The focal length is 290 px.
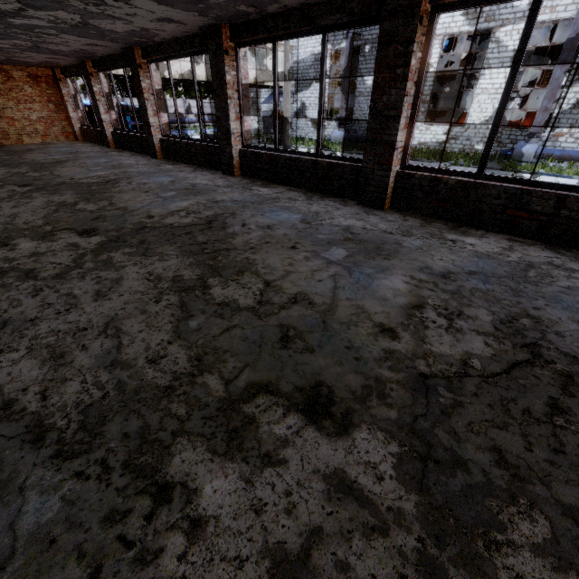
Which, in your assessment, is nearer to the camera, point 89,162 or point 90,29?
point 90,29

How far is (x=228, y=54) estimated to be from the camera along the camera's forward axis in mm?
6719

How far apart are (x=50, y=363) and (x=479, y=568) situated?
286 cm

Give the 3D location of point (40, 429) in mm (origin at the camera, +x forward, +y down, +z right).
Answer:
(1748, 844, -1505)

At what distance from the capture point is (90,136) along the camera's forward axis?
48.9ft

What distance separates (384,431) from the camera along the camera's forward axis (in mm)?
1748

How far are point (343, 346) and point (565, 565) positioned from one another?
154 cm

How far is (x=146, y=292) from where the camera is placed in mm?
3033

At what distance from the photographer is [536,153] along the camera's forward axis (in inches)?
674

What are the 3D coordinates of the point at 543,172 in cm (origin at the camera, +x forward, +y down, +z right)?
(1468, -594, 1287)

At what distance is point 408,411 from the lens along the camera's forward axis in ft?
6.13

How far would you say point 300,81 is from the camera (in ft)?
88.0

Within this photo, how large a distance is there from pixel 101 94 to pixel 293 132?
2067cm

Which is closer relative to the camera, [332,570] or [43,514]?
[332,570]

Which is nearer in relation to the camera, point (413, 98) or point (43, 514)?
point (43, 514)

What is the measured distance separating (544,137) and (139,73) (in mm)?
21924

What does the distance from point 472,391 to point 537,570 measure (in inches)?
37.0

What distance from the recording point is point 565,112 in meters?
16.5

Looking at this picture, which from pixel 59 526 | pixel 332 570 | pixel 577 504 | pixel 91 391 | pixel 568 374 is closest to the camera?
pixel 332 570

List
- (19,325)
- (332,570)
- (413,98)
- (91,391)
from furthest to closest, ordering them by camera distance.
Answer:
(413,98), (19,325), (91,391), (332,570)

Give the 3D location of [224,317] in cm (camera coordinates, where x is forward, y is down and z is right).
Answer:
(269, 26, -60)

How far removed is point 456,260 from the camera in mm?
3736

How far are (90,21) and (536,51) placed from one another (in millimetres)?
39265
